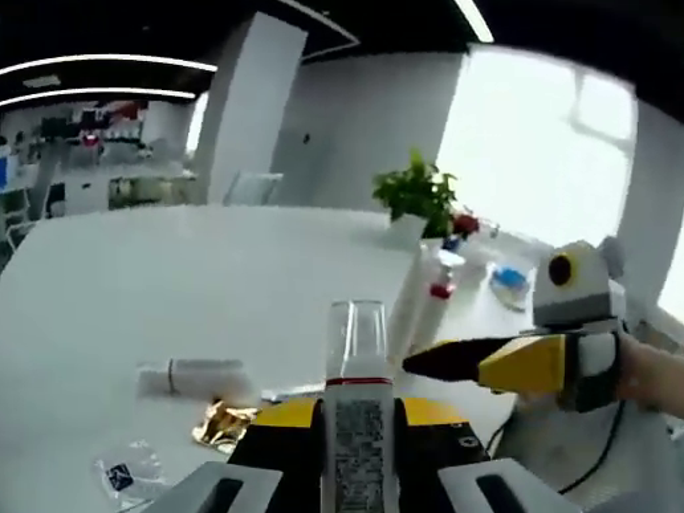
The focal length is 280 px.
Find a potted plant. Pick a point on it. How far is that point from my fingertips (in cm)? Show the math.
Where the fingertips would meet: pixel (343, 388), depth ≈ 12.4 cm
Potted plant: pixel (419, 191), depth ≈ 103.3 cm
Ahead = object depth - fingertip depth = 103.3 - 12.4 = 90.9 cm
Right of the fingertips ≈ 27.6 cm
Down from the fingertips ≈ -39.2 cm
Straight-line distance = sqrt(ahead^2 + right^2 + down^2) = sqrt(90.9^2 + 27.6^2 + (-39.2)^2) = 102.8 cm
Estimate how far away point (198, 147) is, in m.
2.385
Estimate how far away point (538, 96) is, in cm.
166.6
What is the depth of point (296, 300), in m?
0.488
